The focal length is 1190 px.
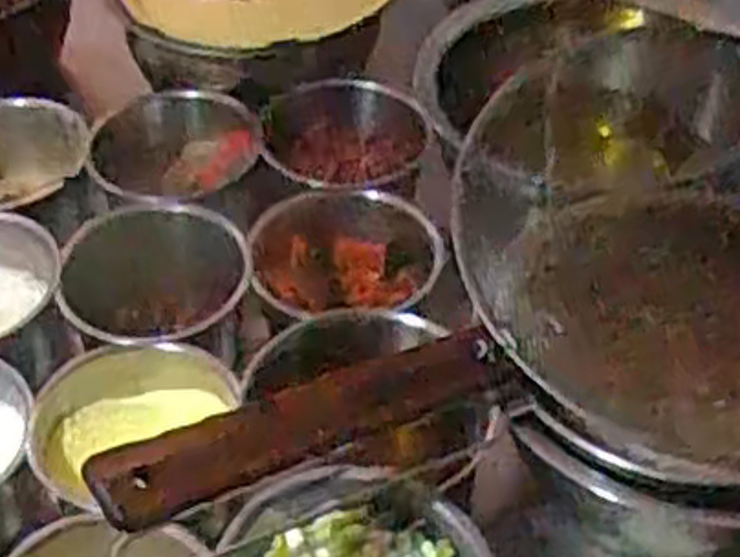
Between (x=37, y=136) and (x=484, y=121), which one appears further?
(x=37, y=136)

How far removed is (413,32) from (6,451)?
46.4cm

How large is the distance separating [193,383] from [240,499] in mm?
153

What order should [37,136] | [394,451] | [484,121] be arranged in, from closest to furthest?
[394,451], [484,121], [37,136]

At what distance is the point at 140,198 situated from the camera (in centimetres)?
100.8

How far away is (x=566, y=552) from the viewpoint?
895 millimetres

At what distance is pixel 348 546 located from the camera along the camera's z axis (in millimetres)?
733

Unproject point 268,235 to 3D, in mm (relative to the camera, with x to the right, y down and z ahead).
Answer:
(-84, -35, 977)

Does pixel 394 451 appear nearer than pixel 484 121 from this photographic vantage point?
Yes

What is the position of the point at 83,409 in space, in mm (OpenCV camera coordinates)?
(-206, 95, 843)

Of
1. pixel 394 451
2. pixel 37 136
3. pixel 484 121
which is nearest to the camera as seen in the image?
pixel 394 451

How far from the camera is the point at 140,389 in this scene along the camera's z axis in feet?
2.812

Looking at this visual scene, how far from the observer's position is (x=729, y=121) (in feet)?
3.242

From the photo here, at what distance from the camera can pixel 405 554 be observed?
72.9 centimetres

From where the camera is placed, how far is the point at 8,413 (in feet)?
2.840

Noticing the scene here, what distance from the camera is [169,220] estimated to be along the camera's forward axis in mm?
1016

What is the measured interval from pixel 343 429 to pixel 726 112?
0.454 metres

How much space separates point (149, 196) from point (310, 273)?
15.3 centimetres

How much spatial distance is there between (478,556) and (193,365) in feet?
0.860

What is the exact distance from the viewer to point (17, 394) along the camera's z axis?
2.832ft

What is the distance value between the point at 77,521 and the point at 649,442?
1.190 feet

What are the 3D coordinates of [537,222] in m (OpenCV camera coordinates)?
(0.127, -0.042, 0.925)
